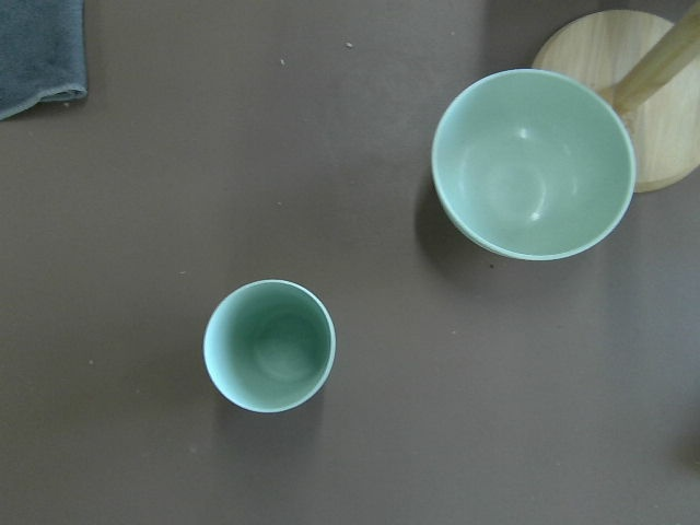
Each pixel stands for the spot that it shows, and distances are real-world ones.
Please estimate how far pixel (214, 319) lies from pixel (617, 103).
33.7 centimeters

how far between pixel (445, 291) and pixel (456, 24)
22.2 centimeters

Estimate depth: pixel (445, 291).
38.1 centimeters

